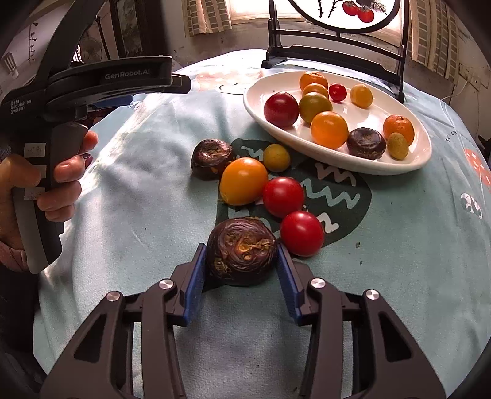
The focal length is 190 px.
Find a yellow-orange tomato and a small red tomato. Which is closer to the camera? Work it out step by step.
Yellow-orange tomato: at (244, 179), depth ≈ 13.6 cm
Small red tomato: at (300, 230), depth ≈ 11.1 cm
Comparison: 11.1 < 13.6
Closer to the camera: small red tomato
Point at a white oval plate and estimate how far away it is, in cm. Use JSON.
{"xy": [362, 118], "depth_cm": 21.3}
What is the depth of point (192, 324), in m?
0.10
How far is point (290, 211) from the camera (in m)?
0.13
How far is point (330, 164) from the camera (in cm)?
14.9
